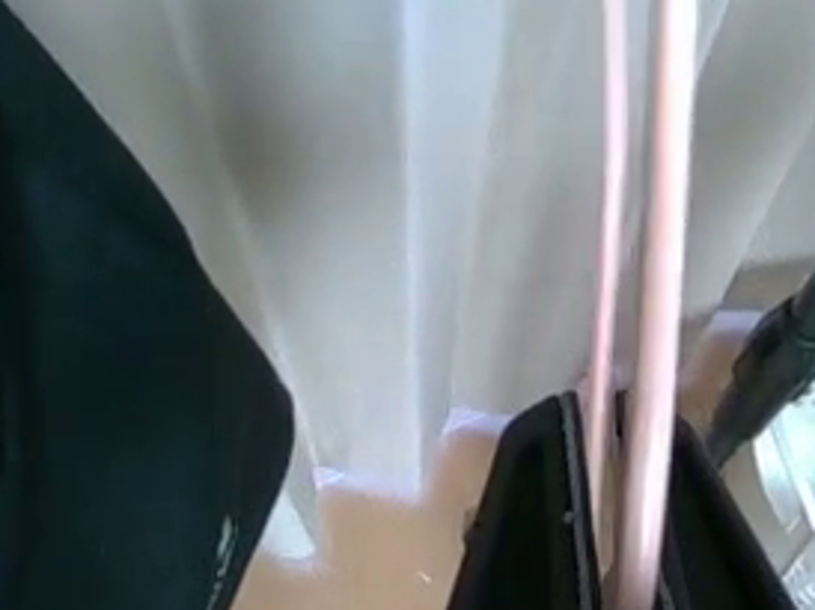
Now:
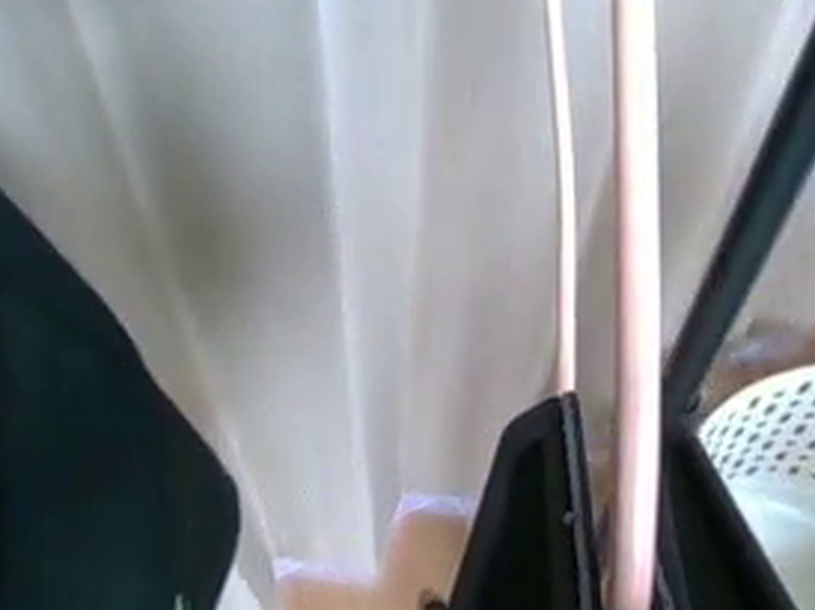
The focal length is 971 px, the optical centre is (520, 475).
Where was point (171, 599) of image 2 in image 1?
[218, 523]
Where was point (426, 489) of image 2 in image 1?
[477, 405]
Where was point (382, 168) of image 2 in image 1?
[456, 46]
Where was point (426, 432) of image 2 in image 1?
[480, 345]
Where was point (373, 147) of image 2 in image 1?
[448, 21]
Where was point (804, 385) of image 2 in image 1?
out of view
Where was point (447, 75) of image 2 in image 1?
out of view
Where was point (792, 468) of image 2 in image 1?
out of view
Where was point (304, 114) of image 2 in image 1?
out of view
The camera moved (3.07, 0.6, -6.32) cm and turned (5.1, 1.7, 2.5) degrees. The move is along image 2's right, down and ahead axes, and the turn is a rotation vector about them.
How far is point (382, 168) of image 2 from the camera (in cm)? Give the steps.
Same point in image 1: (456, 46)
Lens distortion: small
Corrected for the turn = (456, 46) rotated by (-5.1, -1.7, -2.5) degrees = (413, 148)
Disparity in x = 413 − 382 = 31 px
Pixels from centre = 413 − 520 = -107 px
Depth = (focal length × move right − pixels from centre × move ahead) / disparity = (971 × 3.07 − (-107) × (-6.32)) / 31 = (2980.97 − 676.24) / 31 = 2304.73 / 31 = 74.3 cm
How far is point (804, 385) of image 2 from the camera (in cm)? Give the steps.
Same point in image 1: out of view, so can't triangulate
Depth by eye ≈ 117.6 cm
